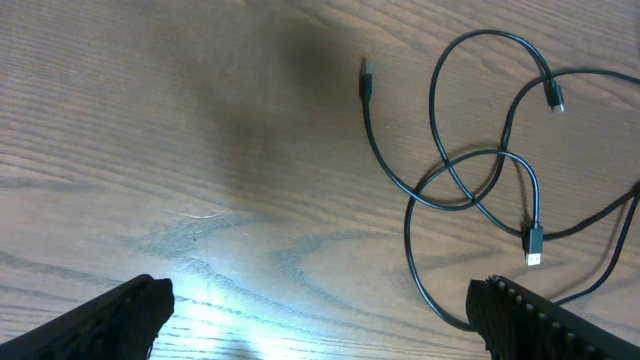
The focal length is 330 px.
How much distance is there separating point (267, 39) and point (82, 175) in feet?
0.619

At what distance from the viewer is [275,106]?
0.286 metres

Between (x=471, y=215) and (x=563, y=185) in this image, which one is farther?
(x=563, y=185)

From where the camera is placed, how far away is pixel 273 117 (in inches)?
11.23

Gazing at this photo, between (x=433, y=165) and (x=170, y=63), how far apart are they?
0.253 meters

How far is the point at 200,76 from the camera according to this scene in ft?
0.904

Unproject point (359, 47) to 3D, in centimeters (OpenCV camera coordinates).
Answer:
(3.5, -12.6, 30.7)

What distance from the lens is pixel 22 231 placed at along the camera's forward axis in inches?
9.47

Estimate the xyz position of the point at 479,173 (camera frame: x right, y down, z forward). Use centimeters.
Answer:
(15.6, -0.7, 32.2)

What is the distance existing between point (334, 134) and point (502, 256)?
20.6cm

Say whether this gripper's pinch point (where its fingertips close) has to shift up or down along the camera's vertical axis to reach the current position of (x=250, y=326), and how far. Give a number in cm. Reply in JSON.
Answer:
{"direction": "down", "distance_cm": 8.7}

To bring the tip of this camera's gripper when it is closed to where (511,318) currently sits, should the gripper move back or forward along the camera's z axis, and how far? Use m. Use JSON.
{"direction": "back", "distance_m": 0.017}

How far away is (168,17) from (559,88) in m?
0.392

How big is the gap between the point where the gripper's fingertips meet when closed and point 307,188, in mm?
193

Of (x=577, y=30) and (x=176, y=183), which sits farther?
(x=577, y=30)

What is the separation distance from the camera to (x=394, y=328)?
292 millimetres

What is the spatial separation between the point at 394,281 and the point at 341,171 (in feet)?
0.365

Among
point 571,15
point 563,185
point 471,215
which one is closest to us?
point 471,215

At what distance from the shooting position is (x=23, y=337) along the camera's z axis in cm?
6.1

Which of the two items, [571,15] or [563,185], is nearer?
[563,185]

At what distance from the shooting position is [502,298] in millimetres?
83

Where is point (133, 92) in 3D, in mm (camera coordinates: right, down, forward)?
(-155, -72, 264)

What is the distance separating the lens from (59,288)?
24.2cm

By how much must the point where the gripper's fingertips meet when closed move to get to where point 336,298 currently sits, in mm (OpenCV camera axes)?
(13, 69, 188)

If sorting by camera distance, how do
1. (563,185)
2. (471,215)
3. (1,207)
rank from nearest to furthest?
(1,207)
(471,215)
(563,185)

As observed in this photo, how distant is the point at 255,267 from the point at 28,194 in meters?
0.180

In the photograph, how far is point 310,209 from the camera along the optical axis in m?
0.285
